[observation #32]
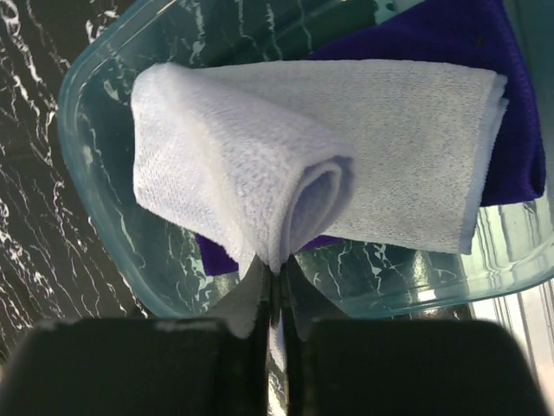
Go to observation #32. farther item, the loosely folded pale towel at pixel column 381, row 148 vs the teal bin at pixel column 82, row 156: The teal bin.
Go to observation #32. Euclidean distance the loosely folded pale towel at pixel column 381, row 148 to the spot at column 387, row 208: 4 cm.
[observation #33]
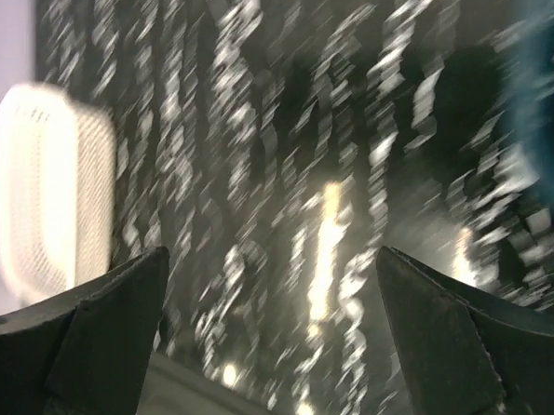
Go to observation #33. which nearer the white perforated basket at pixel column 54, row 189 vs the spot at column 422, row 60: The spot at column 422, row 60.
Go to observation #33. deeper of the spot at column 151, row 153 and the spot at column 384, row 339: The spot at column 151, row 153.
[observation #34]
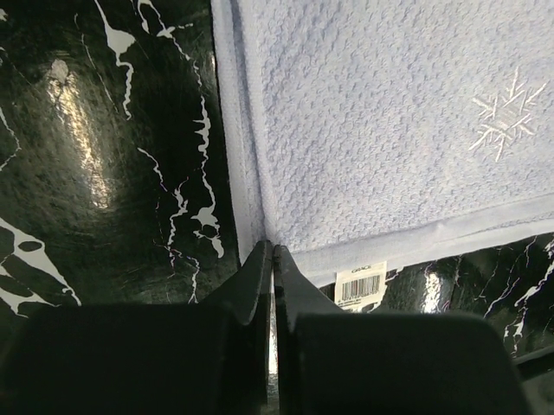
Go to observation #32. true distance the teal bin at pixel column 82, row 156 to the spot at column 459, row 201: 30 cm.
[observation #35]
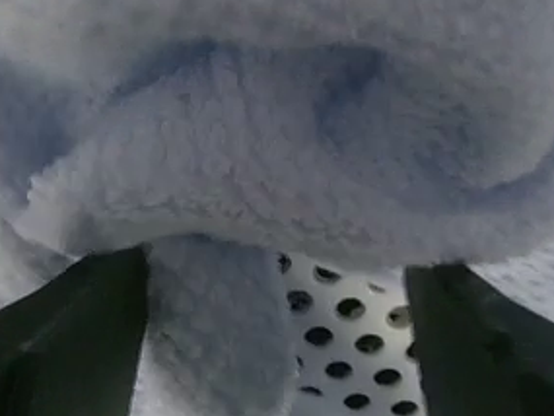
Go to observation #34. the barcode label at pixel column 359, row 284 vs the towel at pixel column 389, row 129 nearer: The towel.
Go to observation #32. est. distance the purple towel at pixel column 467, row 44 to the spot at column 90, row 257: 47 cm.
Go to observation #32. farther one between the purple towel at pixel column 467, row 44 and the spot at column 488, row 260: The spot at column 488, row 260.
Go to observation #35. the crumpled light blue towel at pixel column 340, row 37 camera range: 12 cm.
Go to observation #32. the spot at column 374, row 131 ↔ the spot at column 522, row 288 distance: 18 cm.
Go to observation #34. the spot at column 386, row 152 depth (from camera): 15 cm.
